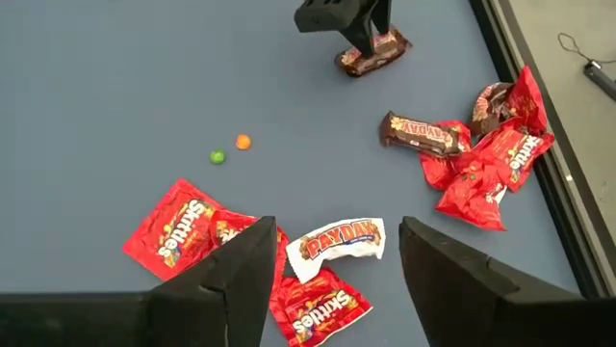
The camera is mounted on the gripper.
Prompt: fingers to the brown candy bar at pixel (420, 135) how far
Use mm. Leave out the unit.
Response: 271

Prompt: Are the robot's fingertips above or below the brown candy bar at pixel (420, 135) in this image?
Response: below

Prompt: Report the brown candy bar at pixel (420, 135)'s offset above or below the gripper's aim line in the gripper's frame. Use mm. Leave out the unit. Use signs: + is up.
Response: -25

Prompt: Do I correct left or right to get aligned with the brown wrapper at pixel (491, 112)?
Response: right

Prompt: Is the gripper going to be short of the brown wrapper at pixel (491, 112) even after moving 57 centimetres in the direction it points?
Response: no

